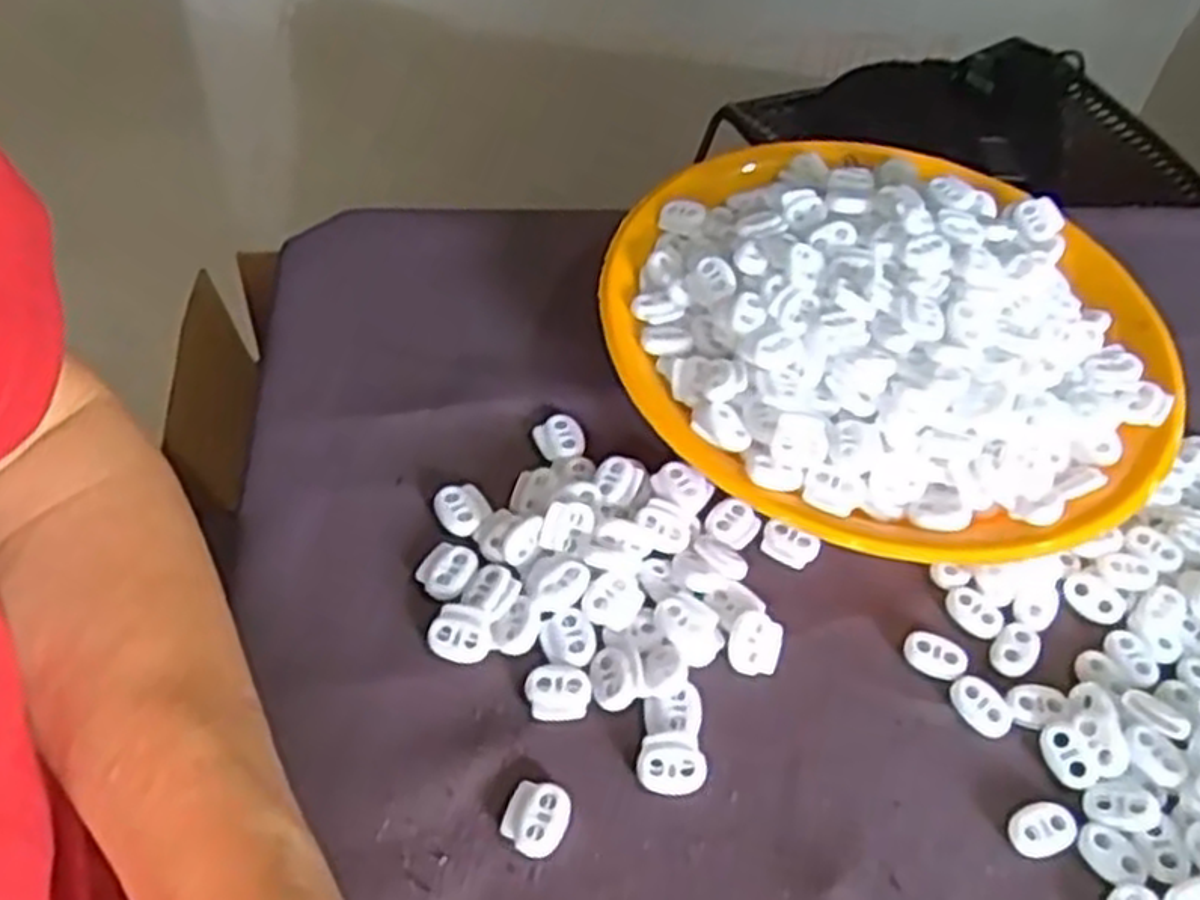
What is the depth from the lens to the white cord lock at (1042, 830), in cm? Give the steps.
Edge pixels: (1006, 830), (1078, 830)
Real size across the line of sight ~ 2.3 cm
Size in the image = 1078 - 1006 = 72 px
Focal length ~ 1030 px
Depth = focal length * real size / size in the image = 1030 * 2.3 / 72 = 32.9 cm
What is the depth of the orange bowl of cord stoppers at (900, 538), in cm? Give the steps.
Edge pixels: (605, 255), (1181, 447)
Real size across the line of sight ~ 25.9 cm
Size in the image = sqrt((1181 - 605)**2 + (447 - 255)**2) = 607 px
Depth = focal length * real size / size in the image = 1030 * 25.9 / 607 = 43.9 cm
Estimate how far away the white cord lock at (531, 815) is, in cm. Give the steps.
Edge pixels: (554, 783), (524, 856)
Real size across the line of sight ~ 2.5 cm
Size in the image = sqrt((554 - 524)**2 + (856 - 783)**2) = 79 px
Depth = focal length * real size / size in the image = 1030 * 2.5 / 79 = 32.6 cm
